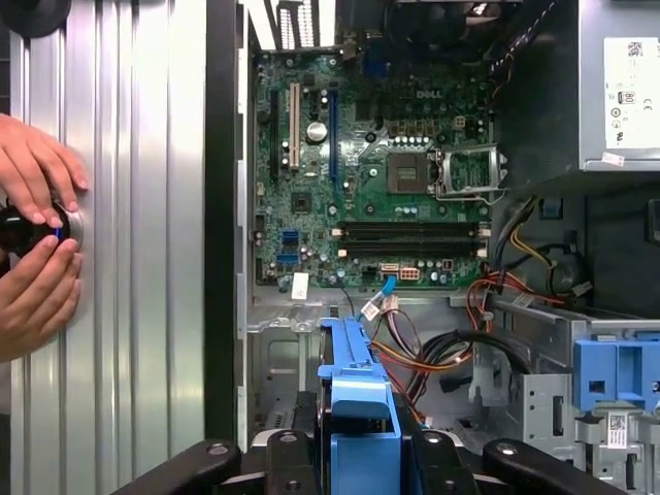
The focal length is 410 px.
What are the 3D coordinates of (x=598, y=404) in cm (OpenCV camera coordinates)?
(18.4, 10.4, 27.7)

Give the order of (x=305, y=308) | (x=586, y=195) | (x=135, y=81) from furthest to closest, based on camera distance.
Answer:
(x=135, y=81)
(x=586, y=195)
(x=305, y=308)

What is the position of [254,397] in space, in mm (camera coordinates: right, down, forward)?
(-79, 151, 425)

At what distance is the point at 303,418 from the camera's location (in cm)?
12.8

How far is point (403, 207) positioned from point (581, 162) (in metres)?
0.172

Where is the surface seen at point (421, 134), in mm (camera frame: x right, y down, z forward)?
(95, -123, 422)

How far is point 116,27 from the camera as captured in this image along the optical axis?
1.449ft

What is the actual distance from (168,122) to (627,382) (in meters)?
0.475

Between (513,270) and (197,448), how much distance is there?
400mm

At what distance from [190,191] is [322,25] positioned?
0.705 ft

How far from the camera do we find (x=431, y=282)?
0.423 meters

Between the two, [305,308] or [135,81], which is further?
[135,81]

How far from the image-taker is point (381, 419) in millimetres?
121

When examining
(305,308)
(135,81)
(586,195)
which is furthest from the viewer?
(135,81)

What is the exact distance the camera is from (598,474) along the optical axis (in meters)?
0.280

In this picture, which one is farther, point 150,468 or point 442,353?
point 150,468

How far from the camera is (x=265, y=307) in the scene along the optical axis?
40.9 cm

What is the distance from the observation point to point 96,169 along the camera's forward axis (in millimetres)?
442

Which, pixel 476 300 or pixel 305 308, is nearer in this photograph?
pixel 305 308

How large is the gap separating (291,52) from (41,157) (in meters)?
0.271

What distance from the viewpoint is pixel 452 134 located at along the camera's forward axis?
0.422 meters

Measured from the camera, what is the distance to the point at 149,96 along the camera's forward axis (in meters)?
0.442

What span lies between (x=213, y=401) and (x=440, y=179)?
0.297 meters
